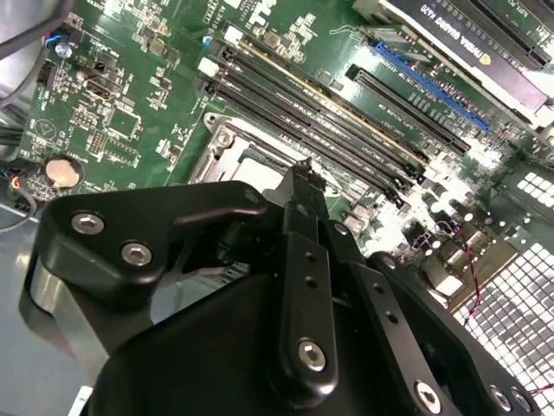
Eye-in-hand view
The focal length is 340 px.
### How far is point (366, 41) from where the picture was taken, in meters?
0.191 m

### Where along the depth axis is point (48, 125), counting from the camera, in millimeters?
207 mm

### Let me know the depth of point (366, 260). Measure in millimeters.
120 mm

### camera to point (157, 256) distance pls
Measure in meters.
0.074 m

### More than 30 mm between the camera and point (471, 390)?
Yes

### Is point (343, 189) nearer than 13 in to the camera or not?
Yes

